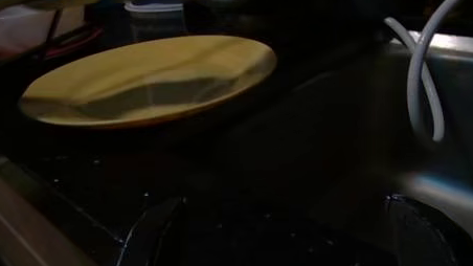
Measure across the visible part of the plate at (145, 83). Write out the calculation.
Real size: about 21.7 cm
Edge pixels: (19, 106), (276, 60)
Size in the image = sqrt((276 - 19)^2 + (106 - 60)^2) = 261 px
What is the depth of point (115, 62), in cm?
43.7
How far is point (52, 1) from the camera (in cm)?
30.2
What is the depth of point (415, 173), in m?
0.53
